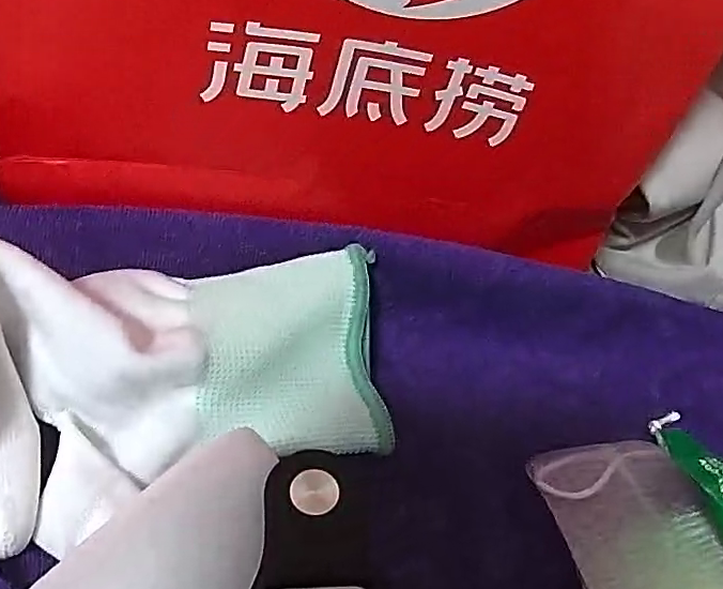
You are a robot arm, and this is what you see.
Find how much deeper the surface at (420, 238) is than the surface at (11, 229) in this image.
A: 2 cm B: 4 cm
B

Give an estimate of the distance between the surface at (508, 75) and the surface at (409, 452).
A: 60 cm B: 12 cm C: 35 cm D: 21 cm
B

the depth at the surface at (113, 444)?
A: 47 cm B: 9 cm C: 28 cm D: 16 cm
D

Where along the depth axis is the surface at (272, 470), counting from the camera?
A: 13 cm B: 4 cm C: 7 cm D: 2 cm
A

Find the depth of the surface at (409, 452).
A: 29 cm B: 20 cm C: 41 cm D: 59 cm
B

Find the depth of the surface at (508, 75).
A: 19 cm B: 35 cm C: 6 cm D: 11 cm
A

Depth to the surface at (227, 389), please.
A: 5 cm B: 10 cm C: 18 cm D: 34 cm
C

